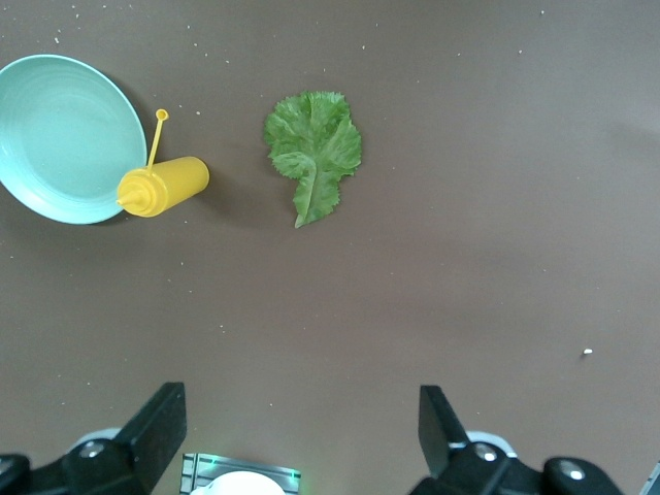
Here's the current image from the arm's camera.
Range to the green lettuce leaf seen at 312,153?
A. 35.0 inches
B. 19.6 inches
B
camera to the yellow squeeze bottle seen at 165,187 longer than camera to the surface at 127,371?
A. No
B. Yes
A
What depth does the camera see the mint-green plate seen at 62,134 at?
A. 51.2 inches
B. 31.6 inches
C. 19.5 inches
C
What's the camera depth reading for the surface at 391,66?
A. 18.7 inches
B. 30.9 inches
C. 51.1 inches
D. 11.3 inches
A
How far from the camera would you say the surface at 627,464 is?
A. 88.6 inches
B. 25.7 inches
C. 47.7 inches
B
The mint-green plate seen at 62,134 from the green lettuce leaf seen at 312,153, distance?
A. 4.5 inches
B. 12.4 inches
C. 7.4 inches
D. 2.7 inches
B
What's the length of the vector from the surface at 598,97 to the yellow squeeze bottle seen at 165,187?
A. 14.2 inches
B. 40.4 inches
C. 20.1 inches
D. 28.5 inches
C
